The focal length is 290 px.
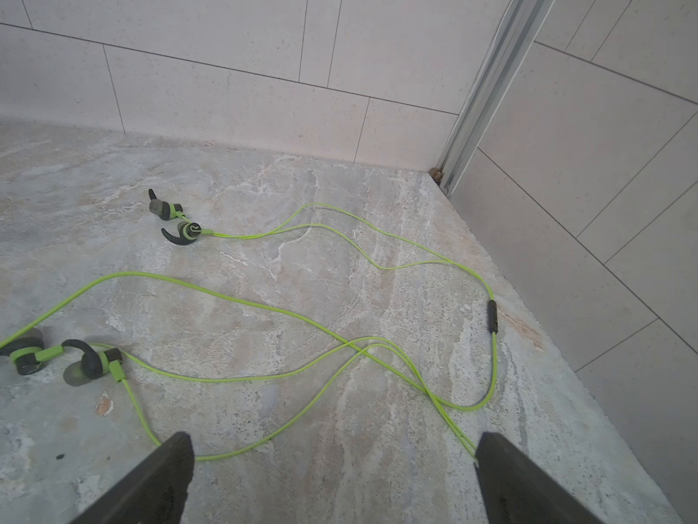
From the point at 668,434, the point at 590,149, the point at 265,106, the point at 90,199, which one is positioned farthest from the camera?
the point at 265,106

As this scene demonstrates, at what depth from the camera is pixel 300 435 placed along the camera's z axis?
164mm

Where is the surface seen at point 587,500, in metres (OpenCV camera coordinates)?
(0.147, 0.137, 0.182)

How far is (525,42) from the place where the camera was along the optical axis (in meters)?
0.377

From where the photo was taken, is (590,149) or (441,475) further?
(590,149)

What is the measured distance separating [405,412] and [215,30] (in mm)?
396

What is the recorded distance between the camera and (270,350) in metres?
0.197

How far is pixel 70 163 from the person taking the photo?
0.291 metres

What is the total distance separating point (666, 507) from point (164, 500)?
29.4 cm

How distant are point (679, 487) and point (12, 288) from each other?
0.486m

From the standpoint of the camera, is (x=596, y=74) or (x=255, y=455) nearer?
(x=255, y=455)

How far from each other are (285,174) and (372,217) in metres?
0.127

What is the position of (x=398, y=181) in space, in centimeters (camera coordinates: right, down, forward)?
(7.0, -10.8, 44.1)

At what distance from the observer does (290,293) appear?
237 mm

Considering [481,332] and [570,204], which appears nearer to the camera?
[481,332]

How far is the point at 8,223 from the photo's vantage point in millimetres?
218

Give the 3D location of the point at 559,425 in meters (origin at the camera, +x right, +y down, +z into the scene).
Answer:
(0.152, 0.110, 0.215)

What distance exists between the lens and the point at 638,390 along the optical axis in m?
0.246

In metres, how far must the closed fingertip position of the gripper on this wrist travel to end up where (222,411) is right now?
0.105

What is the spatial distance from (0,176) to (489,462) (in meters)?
0.415

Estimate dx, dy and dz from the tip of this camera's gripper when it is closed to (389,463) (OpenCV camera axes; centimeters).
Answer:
(2.4, 5.3, 7.4)

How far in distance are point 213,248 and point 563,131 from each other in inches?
14.48

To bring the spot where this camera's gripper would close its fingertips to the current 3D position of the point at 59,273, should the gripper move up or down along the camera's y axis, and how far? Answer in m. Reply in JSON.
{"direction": "up", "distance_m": 0.049}

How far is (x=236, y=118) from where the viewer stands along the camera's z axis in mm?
371

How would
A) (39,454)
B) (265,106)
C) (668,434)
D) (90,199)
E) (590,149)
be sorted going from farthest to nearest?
(265,106) > (590,149) > (90,199) > (668,434) > (39,454)

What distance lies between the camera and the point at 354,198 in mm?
375

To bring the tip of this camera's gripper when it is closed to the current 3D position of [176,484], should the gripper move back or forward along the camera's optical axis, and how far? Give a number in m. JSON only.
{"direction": "back", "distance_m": 0.023}
